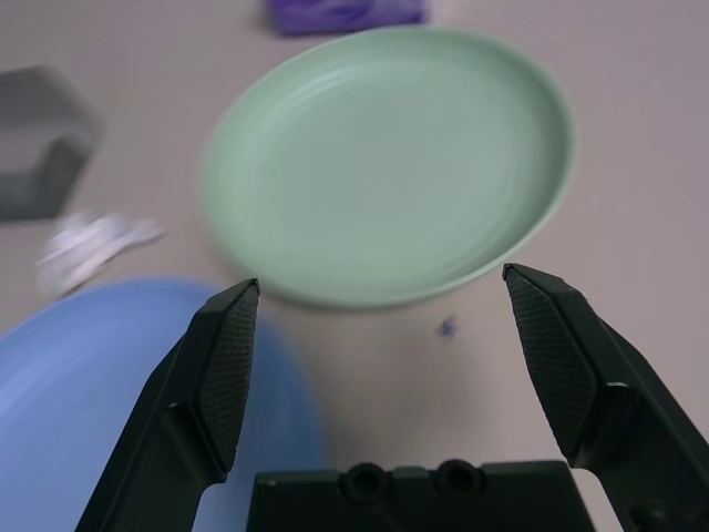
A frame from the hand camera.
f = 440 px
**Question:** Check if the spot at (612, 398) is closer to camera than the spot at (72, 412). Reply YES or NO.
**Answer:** YES

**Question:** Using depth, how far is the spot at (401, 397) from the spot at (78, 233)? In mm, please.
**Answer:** 212 mm

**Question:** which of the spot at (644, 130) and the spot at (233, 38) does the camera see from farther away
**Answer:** the spot at (233, 38)

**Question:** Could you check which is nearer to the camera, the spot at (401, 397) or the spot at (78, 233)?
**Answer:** the spot at (401, 397)

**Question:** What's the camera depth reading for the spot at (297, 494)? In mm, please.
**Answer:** 61 mm

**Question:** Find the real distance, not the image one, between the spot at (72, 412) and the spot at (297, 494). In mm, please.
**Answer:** 195 mm

